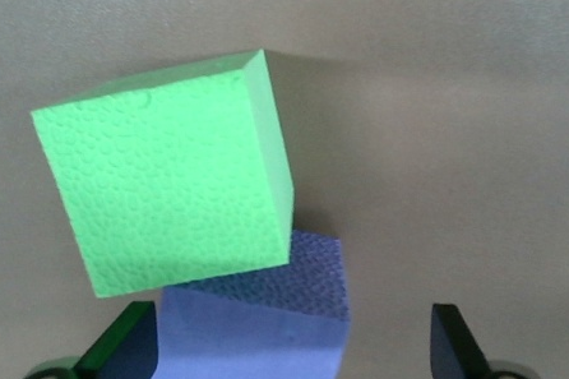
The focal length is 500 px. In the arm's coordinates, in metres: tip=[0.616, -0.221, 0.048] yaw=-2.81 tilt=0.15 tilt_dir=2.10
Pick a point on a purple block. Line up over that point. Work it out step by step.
Purple block: pixel (250, 342)
Spot straight below the gripper: (293, 334)
Error right in the image ≈ -0.013 m
Error up in the image ≈ 0.001 m
Image right, in the arm's axes = (cos(yaw), sin(yaw)) = (cos(-2.81), sin(-2.81)) = (-0.946, -0.326)
Image up, in the arm's axes = (-sin(yaw), cos(yaw)) = (0.326, -0.946)
Move = error right · image right + error up · image up = -0.013 · (-0.946, -0.326) + 0.001 · (0.326, -0.946) = (0.013, 0.003) m
New position = tip + move = (0.616, -0.221) + (0.013, 0.003) = (0.629, -0.218) m
Length of the move = √(0.013² + 0.003²) = 0.013 m
Already lined up (within 0.02 m)? 0.013 < 0.02, so yes
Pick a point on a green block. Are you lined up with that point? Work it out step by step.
Green block: pixel (169, 163)
Spot straight below the gripper: (293, 334)
Error right in the image ≈ -0.031 m
Error up in the image ≈ 0.063 m
Image right, in the arm's axes = (cos(yaw), sin(yaw)) = (cos(-2.81), sin(-2.81)) = (-0.946, -0.326)
Image up, in the arm's axes = (-sin(yaw), cos(yaw)) = (0.326, -0.946)
Move = error right · image right + error up · image up = -0.031 · (-0.946, -0.326) + 0.063 · (0.326, -0.946) = (0.050, -0.049) m
New position = tip + move = (0.616, -0.221) + (0.050, -0.049) = (0.666, -0.270) m
Length of the move = √(0.050² + (-0.049)²) = 0.070 m
Lined up (within 0.02 m)? 0.070 ≥ 0.02, so no
